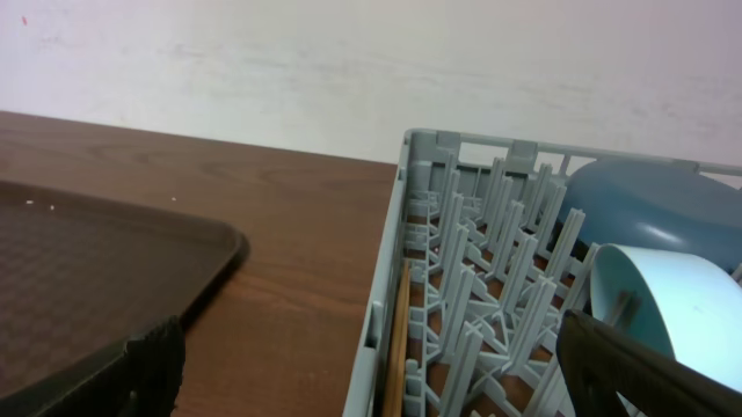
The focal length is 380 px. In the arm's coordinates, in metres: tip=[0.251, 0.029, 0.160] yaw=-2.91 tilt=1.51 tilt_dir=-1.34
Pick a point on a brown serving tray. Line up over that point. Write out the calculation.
Brown serving tray: pixel (111, 265)
Going straight down, the gripper lands: below the picture
Offset right in the picture ≈ -0.238 m
Offset up in the picture ≈ 0.218 m
Picture right, in the arm's axes = (cos(yaw), sin(yaw)) = (cos(-2.91), sin(-2.91)) = (-0.973, -0.230)
Picture up, in the arm's axes = (-sin(yaw), cos(yaw)) = (0.230, -0.973)
Move = offset right × picture right + offset up × picture up = -0.238 × (-0.973, -0.230) + 0.218 × (0.230, -0.973) = (0.282, -0.157) m
Goal = tip + move = (0.251, 0.029) + (0.282, -0.157) = (0.533, -0.128) m
Distance to move = √(0.282² + (-0.157)²) = 0.323 m
Already lined up (within 0.02 m)? 0.323 ≥ 0.02, so no
